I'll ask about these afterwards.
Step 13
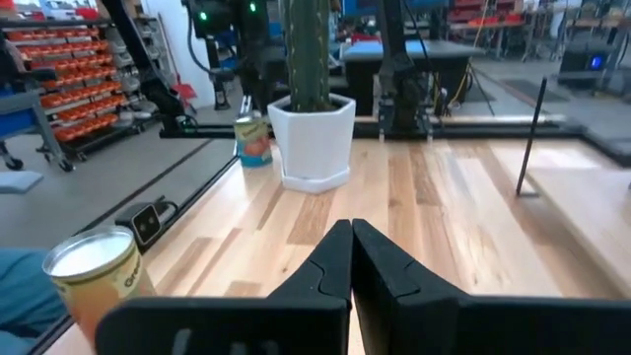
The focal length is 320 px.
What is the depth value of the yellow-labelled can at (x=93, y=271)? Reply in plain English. The yellow-labelled can at (x=93, y=271) lies at roughly 0.255 metres from the camera.
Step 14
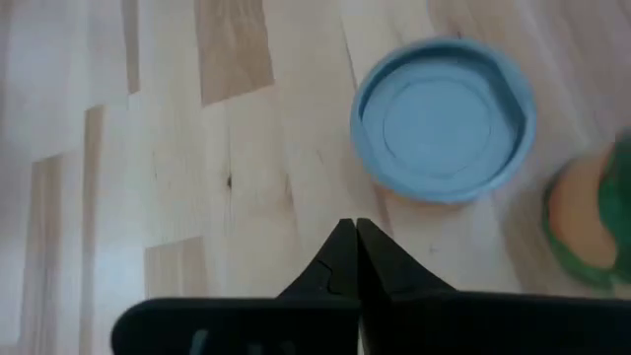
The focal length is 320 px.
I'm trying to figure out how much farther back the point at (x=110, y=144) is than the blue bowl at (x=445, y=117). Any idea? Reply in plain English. The camera's distance to the point at (x=110, y=144) is greater than its distance to the blue bowl at (x=445, y=117) by 0.084 metres.
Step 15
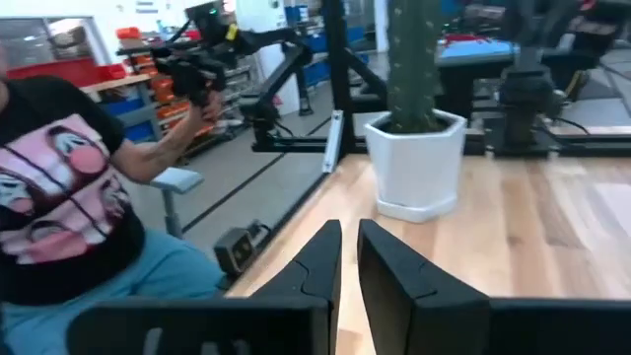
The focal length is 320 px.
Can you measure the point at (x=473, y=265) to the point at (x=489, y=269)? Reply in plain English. The point at (x=489, y=269) lies at a distance from the point at (x=473, y=265) of about 0.017 metres.
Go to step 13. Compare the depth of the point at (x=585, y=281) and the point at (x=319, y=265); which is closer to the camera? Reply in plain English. The point at (x=585, y=281) and the point at (x=319, y=265) differ in depth, and the closer of them is the point at (x=319, y=265).
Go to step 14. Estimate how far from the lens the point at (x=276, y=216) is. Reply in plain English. The camera is separated from the point at (x=276, y=216) by 0.159 metres.
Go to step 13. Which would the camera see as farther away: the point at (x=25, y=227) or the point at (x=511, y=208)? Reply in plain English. Seen from the camera, of the point at (x=25, y=227) and the point at (x=511, y=208) the further one is the point at (x=25, y=227).
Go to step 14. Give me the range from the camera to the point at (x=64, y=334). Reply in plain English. The distance between the camera and the point at (x=64, y=334) comes out to 0.177 metres.
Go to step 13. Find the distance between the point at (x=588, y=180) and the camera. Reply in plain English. The point at (x=588, y=180) is at a depth of 0.435 metres.
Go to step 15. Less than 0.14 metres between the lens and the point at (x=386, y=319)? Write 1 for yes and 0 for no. 1
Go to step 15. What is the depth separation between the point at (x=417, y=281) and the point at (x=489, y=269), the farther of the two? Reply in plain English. The camera's distance to the point at (x=489, y=269) is greater than its distance to the point at (x=417, y=281) by 0.312 metres.
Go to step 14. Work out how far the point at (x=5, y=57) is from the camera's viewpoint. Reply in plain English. The distance from the camera to the point at (x=5, y=57) is 0.253 metres.
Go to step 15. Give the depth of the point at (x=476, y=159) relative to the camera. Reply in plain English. The distance between the camera and the point at (x=476, y=159) comes out to 0.653 metres.
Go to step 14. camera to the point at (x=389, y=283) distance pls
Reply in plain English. Looking through the camera, the point at (x=389, y=283) is about 0.063 metres away.
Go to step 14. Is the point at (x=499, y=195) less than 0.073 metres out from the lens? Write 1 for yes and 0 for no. 0
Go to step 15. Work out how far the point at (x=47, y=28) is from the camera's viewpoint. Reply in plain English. The distance between the camera and the point at (x=47, y=28) comes out to 3.144 metres.
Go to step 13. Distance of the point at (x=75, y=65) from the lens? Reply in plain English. The picture puts the point at (x=75, y=65) at a depth of 3.357 metres.
